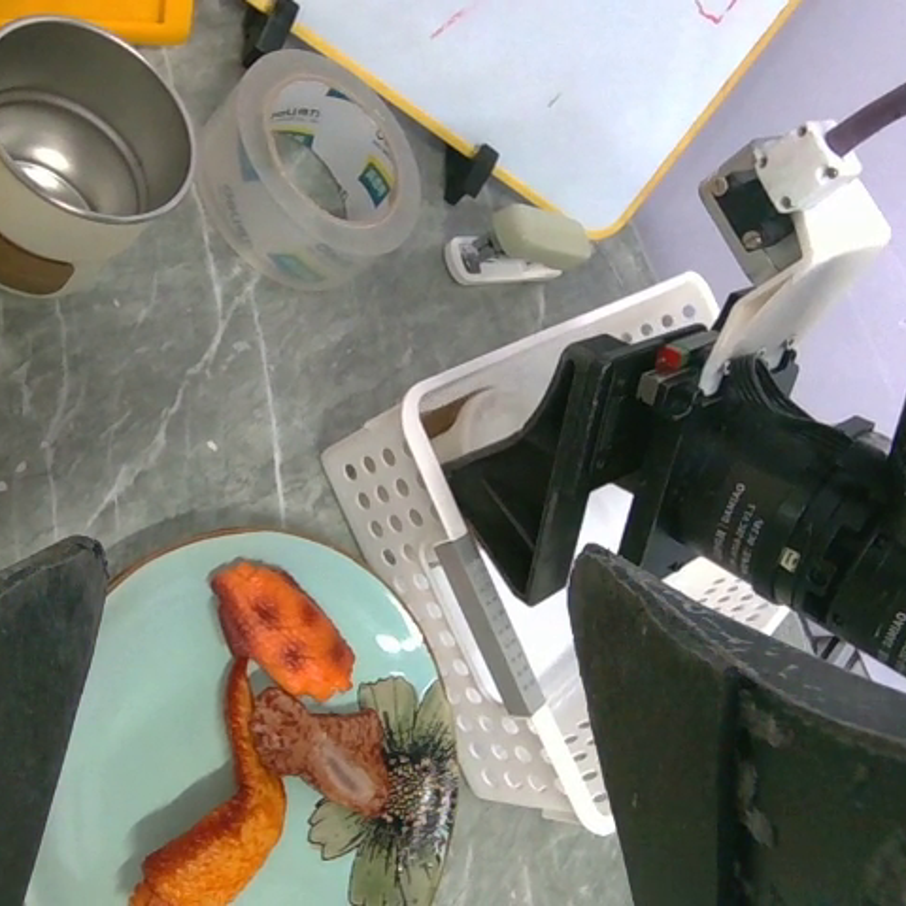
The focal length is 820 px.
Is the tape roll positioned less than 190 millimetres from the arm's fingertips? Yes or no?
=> No.
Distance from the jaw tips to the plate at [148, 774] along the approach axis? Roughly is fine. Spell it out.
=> Twenty-three millimetres.
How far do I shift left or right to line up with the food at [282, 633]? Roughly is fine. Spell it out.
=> Twenty-nine millimetres to the left.
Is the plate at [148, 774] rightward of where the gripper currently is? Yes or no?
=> No.
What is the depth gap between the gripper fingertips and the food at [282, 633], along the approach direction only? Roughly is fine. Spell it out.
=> Seventy-six millimetres.
